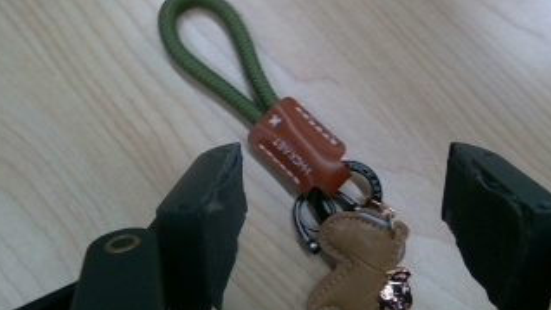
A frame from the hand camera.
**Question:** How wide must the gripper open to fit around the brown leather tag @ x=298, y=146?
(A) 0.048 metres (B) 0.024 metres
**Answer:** B

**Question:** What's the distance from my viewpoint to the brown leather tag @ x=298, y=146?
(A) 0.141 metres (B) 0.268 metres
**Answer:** A

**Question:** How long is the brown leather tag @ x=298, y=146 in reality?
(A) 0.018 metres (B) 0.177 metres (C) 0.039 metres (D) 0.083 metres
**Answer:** C

